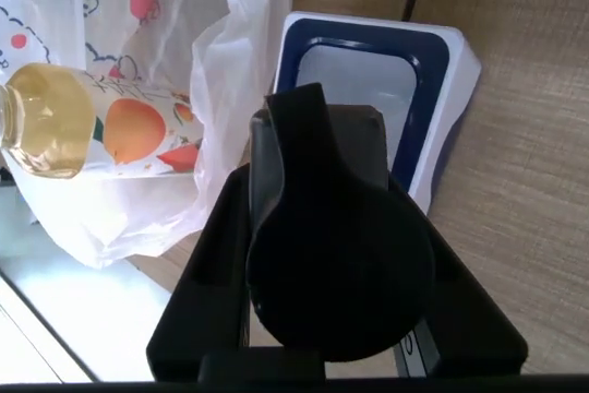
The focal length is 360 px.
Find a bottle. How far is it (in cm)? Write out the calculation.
Pixel: (75, 121)
Opposite edges: (52, 177), (73, 70)
Size in pixels = √((73 − 52)² + (177 − 70)²) = 109 px
True size ≈ 6.3 cm
Depth = focal length × true size ÷ size in pixels = 360 × 6.3 ÷ 109 = 20.8 cm
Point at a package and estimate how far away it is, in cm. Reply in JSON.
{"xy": [129, 47], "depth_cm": 33.0}
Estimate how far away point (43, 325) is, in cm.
208.2
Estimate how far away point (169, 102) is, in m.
0.252
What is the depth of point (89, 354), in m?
1.852
